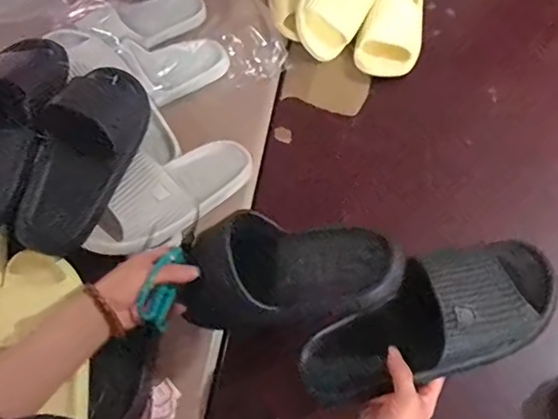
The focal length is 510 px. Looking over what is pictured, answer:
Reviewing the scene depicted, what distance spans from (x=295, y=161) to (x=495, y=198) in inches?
12.11

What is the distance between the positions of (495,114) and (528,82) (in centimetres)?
9.9

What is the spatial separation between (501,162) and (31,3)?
2.606 ft

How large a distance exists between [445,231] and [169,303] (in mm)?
427

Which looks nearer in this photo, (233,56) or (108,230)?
(108,230)

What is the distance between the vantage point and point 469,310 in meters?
0.485

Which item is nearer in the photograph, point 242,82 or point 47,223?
point 47,223

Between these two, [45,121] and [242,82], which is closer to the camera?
[45,121]

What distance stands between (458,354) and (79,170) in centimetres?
47.7

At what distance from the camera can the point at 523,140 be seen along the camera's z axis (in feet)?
2.635

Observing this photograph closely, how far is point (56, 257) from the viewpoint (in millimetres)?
614

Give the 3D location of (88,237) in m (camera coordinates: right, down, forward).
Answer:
(-0.226, 0.034, 0.607)

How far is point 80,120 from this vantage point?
24.60 inches

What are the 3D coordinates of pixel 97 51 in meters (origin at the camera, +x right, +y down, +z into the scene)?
(-0.277, -0.240, 0.779)

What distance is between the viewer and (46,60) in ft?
2.178

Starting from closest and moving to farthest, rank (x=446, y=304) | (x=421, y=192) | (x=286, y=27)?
(x=446, y=304)
(x=421, y=192)
(x=286, y=27)

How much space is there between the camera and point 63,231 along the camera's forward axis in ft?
2.021

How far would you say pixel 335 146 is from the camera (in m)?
0.811

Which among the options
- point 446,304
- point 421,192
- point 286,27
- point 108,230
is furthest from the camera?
point 286,27

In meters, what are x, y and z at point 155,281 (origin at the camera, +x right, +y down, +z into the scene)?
(-0.125, 0.073, 0.517)

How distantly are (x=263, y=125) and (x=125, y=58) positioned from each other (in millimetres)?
239

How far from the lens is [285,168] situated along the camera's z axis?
0.782m

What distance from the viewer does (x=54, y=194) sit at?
0.621 m
